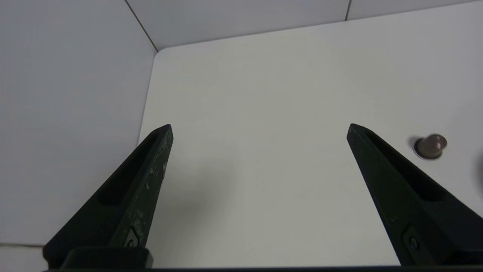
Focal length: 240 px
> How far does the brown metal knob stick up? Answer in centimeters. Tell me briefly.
In this pose, the height of the brown metal knob is 3.1 centimeters.
